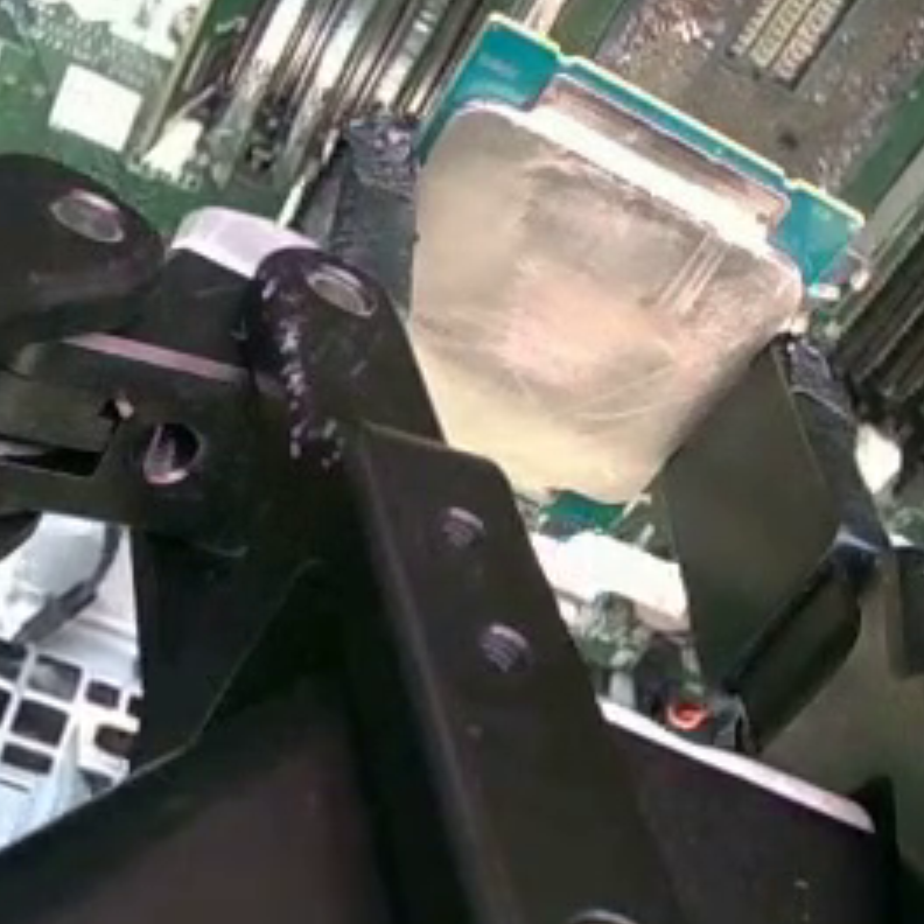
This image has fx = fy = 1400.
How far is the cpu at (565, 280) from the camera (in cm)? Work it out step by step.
Real span ≈ 4.0 cm
Edges: (415, 198), (734, 373)
Span in pixels = sqrt((734 - 415)^2 + (373 - 198)^2) = 364 px
Distance from the camera = focal length * real span / span in pixels = 1400 * 4.0 / 364 = 15.4 cm
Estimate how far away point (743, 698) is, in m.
0.128
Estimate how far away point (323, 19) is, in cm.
22.3
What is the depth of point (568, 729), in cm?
7.5
